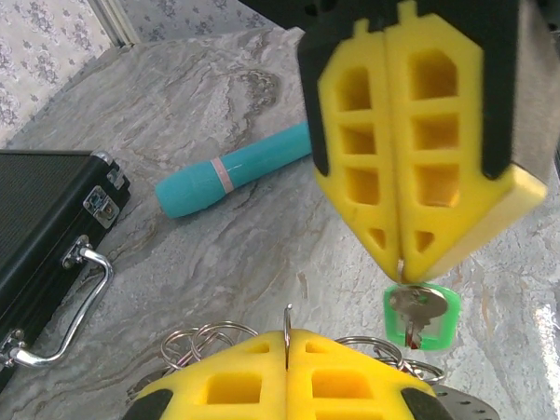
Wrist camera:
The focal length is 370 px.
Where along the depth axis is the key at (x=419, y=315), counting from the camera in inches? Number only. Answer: 4.1
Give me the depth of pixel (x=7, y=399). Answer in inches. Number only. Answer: 11.4
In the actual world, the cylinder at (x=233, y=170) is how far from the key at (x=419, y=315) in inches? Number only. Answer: 10.8
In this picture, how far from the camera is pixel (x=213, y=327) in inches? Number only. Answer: 11.0
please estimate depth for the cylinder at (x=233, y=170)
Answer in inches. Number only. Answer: 14.0
